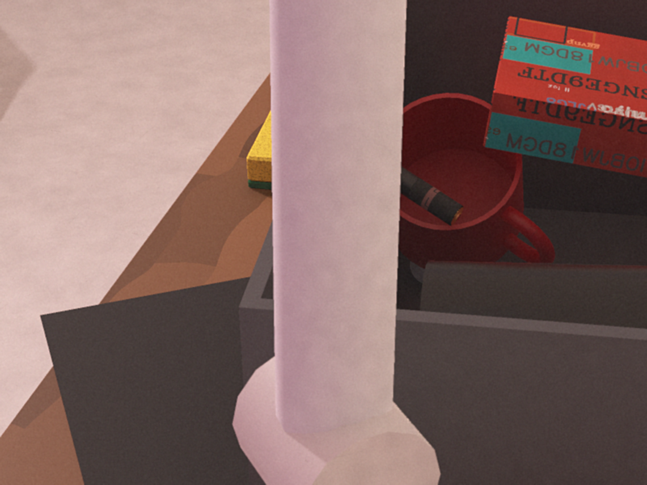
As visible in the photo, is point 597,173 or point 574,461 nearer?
point 574,461

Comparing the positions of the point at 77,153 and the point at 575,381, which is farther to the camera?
the point at 77,153

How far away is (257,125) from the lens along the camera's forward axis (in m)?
1.237

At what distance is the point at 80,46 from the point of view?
322.9cm

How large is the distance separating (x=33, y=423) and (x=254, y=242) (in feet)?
0.773

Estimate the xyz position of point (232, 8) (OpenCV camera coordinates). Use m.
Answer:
(-0.200, -0.515, 3.382)

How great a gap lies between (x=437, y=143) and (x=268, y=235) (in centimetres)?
28.0

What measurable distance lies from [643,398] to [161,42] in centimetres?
262.8

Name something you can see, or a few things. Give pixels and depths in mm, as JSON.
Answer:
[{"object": "mug", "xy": [468, 180], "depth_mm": 1021}]

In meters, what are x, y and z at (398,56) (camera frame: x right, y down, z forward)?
(0.026, -0.065, 0.538)

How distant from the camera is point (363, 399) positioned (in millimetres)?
603

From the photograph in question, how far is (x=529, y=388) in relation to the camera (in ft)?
2.330

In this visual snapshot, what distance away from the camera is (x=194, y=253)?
1.076 m

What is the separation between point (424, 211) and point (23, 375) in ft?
4.432

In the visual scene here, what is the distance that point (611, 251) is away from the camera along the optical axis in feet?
3.471

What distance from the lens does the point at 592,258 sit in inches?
41.40

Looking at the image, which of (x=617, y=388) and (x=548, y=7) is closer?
(x=617, y=388)

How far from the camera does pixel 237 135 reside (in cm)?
122.4
